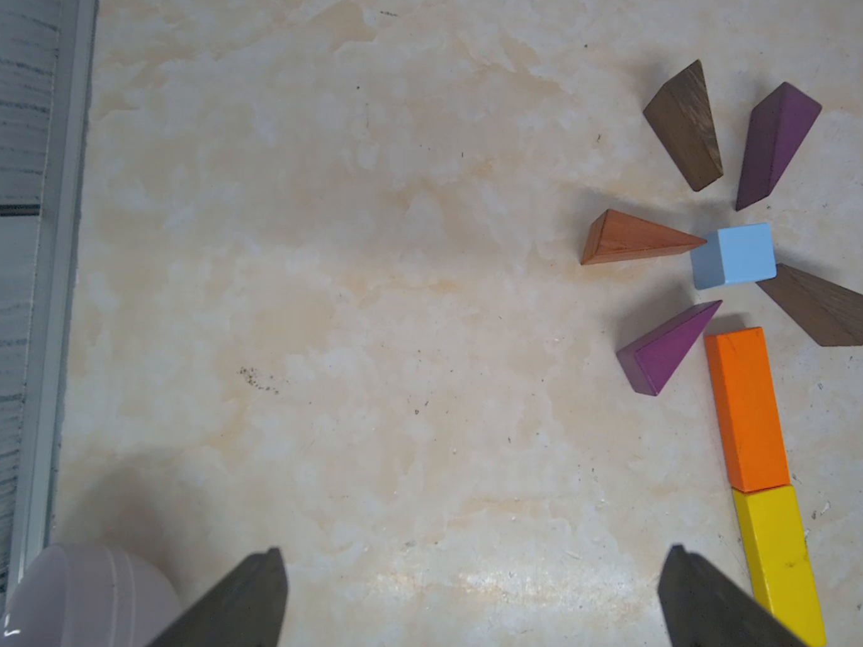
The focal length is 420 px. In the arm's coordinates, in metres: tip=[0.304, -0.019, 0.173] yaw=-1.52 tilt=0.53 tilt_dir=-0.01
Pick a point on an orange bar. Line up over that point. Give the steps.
Orange bar: pixel (738, 360)
Where the gripper would land: (452, 434)
Gap right in the image ≈ 0.167 m
Gap up in the image ≈ 0.041 m
Image right, in the arm's axes = (cos(yaw), sin(yaw)) = (cos(-1.52), sin(-1.52)) = (0.051, -0.999)
Image up, in the arm's axes = (-sin(yaw), cos(yaw)) = (0.999, 0.051)
Move = gap right × image right + gap up × image up = 0.167 × (0.051, -0.999) + 0.041 × (0.999, 0.051) = (0.049, -0.165) m
Goal = tip + move = (0.304, -0.019) + (0.049, -0.165) = (0.353, -0.184) m
Distance to move = √(0.049² + (-0.165)²) = 0.172 m
Lined up to begin with (within 0.02 m)? 0.172 ≥ 0.02, so no
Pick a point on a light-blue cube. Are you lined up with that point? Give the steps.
Light-blue cube: pixel (734, 258)
Where the gripper would land: (452, 434)
Gap right in the image ≈ 0.156 m
Gap up in the image ≈ 0.094 m
Image right, in the arm's axes = (cos(yaw), sin(yaw)) = (cos(-1.52), sin(-1.52)) = (0.051, -0.999)
Image up, in the arm's axes = (-sin(yaw), cos(yaw)) = (0.999, 0.051)
Move = gap right × image right + gap up × image up = 0.156 × (0.051, -0.999) + 0.094 × (0.999, 0.051) = (0.102, -0.151) m
Goal = tip + move = (0.304, -0.019) + (0.102, -0.151) = (0.406, -0.170) m
Distance to move = √(0.102² + (-0.151)²) = 0.182 m
Lined up (within 0.02 m)? 0.182 ≥ 0.02, so no
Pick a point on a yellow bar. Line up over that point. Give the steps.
Yellow bar: pixel (768, 510)
Where the gripper would land: (452, 434)
Gap right in the image ≈ 0.183 m
Gap up in the image ≈ -0.040 m
Image right, in the arm's axes = (cos(yaw), sin(yaw)) = (cos(-1.52), sin(-1.52)) = (0.051, -0.999)
Image up, in the arm's axes = (-sin(yaw), cos(yaw)) = (0.999, 0.051)
Move = gap right × image right + gap up × image up = 0.183 × (0.051, -0.999) + (-0.040) × (0.999, 0.051) = (-0.031, -0.185) m
Goal = tip + move = (0.304, -0.019) + (-0.031, -0.185) = (0.273, -0.204) m
Distance to move = √((-0.031)² + (-0.185)²) = 0.188 m
Lined up to begin with (within 0.02 m)? 0.188 ≥ 0.02, so no
